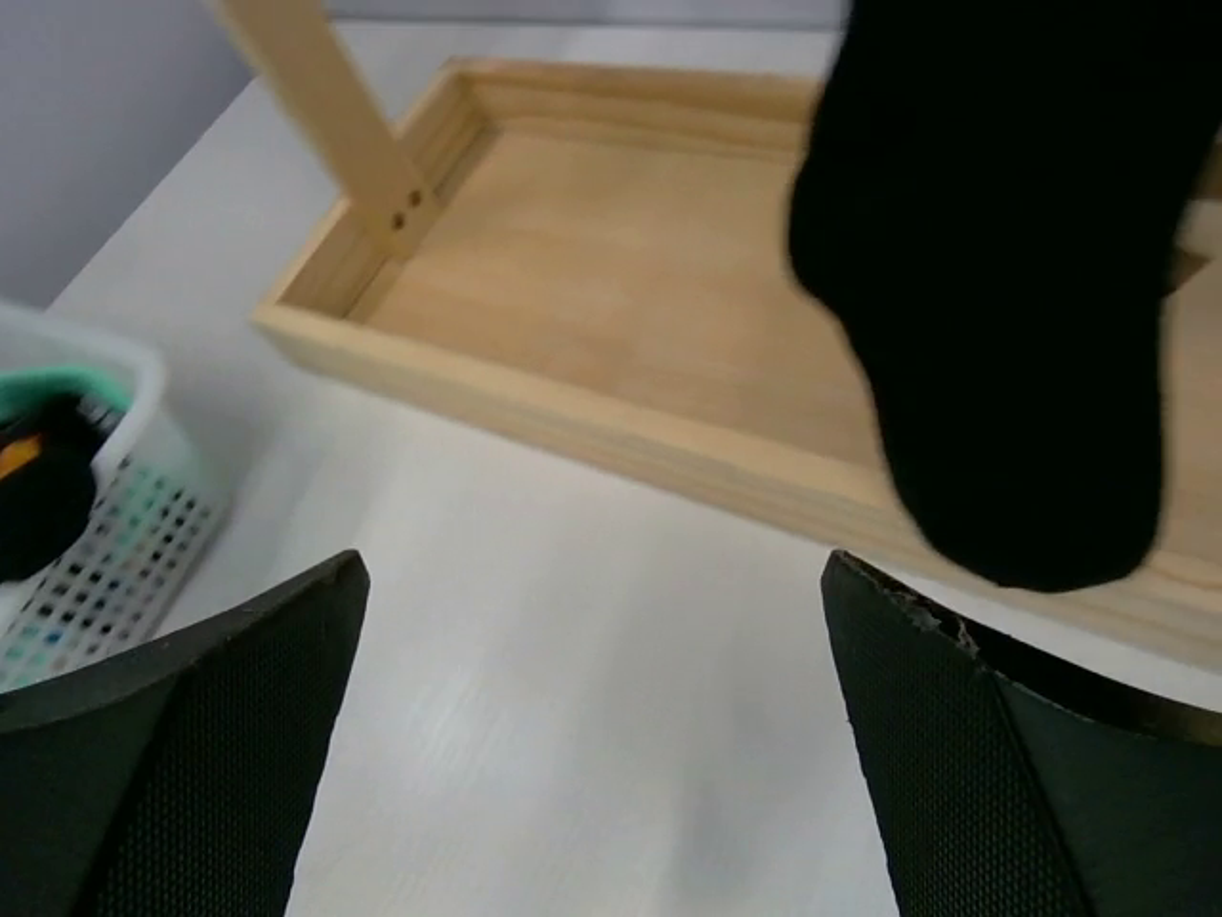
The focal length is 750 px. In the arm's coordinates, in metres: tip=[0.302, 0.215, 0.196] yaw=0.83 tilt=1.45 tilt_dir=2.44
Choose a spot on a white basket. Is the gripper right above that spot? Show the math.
White basket: pixel (100, 600)
Spot straight below the gripper: (723, 754)
Gap right in the picture ≈ -0.292 m
Gap up in the picture ≈ 0.077 m
Picture right, in the arm's axes = (cos(yaw), sin(yaw)) = (cos(0.83), sin(0.83)) = (0.675, 0.738)
Picture up, in the arm's axes = (-sin(yaw), cos(yaw)) = (-0.738, 0.675)
Move = gap right * picture right + gap up * picture up = -0.292 * (0.675, 0.738) + 0.077 * (-0.738, 0.675) = (-0.254, -0.164) m
New position = tip + move = (0.302, 0.215) + (-0.254, -0.164) = (0.048, 0.051) m
Distance to move = sqrt((-0.254)^2 + (-0.164)^2) = 0.302 m
Lined up (within 0.02 m)? 0.302 >= 0.02, so no
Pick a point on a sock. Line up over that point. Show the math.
Sock: pixel (1007, 153)
Spot straight below the gripper: (723, 754)
Gap right in the picture ≈ 0.094 m
Gap up in the picture ≈ 0.074 m
Picture right, in the arm's axes = (cos(yaw), sin(yaw)) = (cos(0.83), sin(0.83)) = (0.675, 0.738)
Picture up, in the arm's axes = (-sin(yaw), cos(yaw)) = (-0.738, 0.675)
Move = gap right * picture right + gap up * picture up = 0.094 * (0.675, 0.738) + 0.074 * (-0.738, 0.675) = (0.009, 0.119) m
New position = tip + move = (0.302, 0.215) + (0.009, 0.119) = (0.311, 0.334) m
Distance to move = sqrt(0.009^2 + 0.119^2) = 0.119 m
Lined up already (within 0.02 m)? 0.119 >= 0.02, so no
